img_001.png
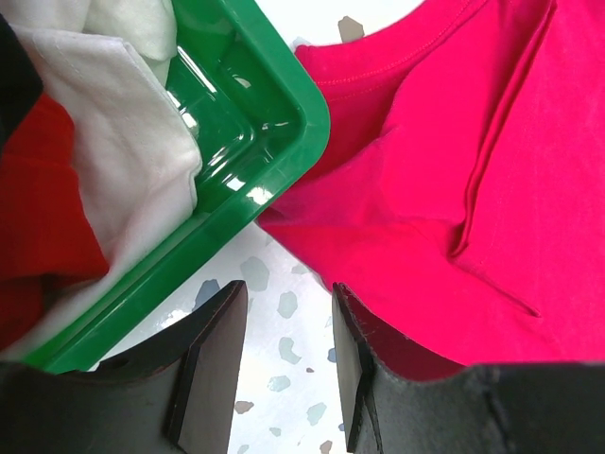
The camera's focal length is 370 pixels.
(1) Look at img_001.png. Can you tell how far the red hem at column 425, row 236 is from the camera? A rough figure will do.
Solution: Roughly 232 mm.
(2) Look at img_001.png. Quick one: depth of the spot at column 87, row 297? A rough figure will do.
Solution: Roughly 127 mm.
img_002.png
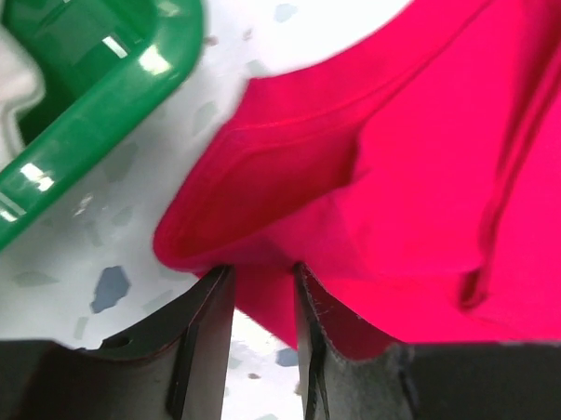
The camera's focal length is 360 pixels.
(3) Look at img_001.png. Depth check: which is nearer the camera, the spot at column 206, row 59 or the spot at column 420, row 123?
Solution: The spot at column 206, row 59.
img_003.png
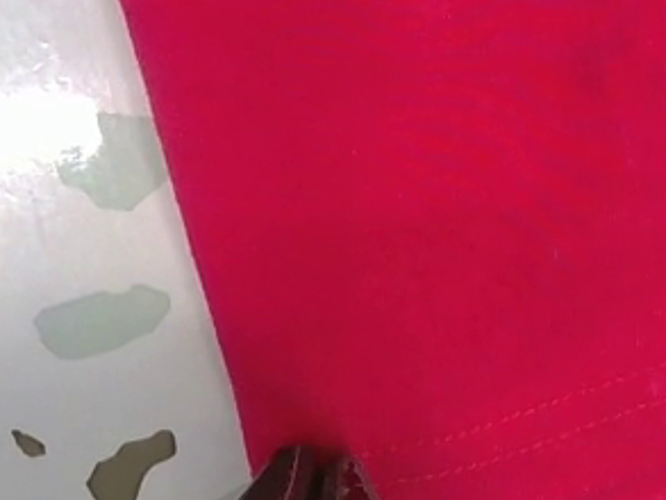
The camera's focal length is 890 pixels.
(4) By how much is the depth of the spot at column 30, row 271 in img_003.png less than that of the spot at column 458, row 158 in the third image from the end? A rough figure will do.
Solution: 96 mm.
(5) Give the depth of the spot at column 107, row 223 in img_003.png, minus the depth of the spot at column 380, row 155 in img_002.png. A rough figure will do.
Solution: -24 mm.
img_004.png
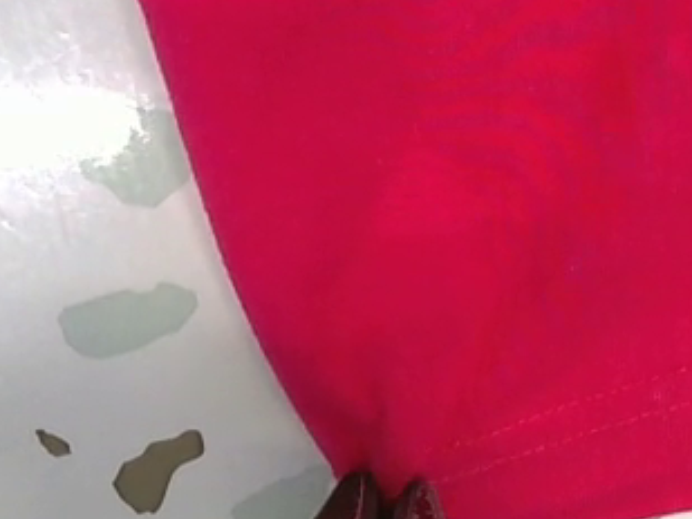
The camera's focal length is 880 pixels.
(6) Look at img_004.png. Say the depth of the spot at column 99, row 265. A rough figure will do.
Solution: Roughly 134 mm.
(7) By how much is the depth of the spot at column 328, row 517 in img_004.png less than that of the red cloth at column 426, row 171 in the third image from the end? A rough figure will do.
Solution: 45 mm.
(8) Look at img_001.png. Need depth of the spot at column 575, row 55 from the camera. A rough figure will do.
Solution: Roughly 245 mm.
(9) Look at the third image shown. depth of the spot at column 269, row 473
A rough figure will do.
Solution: Roughly 128 mm.
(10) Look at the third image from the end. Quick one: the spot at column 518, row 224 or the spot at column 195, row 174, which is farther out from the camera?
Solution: The spot at column 518, row 224.
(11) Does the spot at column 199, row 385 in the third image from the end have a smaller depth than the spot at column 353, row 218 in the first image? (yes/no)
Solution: Yes.
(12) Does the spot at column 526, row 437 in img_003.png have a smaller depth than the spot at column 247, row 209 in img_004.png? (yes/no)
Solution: No.
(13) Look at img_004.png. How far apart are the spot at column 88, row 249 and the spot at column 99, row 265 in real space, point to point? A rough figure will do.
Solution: Roughly 3 mm.
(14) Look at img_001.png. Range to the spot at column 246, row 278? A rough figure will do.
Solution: Roughly 199 mm.
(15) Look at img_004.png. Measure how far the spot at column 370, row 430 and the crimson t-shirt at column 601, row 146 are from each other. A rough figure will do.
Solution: Roughly 58 mm.
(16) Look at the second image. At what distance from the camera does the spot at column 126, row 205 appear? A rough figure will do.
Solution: Roughly 142 mm.
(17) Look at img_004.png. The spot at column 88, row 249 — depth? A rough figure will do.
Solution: Roughly 133 mm.
